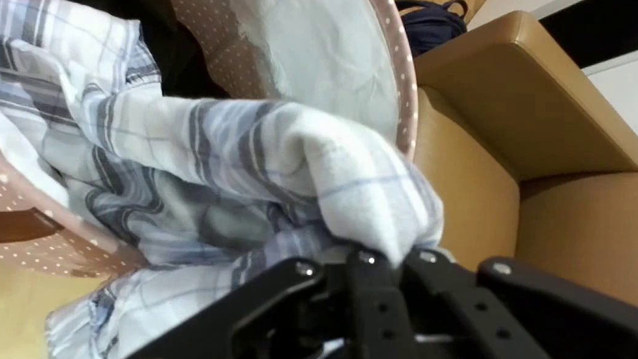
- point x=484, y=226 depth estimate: 120.0cm
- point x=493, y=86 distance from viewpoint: 111.4cm
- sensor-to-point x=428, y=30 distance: 121.8cm
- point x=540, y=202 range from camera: 131.1cm
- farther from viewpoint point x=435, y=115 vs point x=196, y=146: Point x=435, y=115
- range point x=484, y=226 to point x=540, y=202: 23.1cm
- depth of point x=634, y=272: 107.2cm
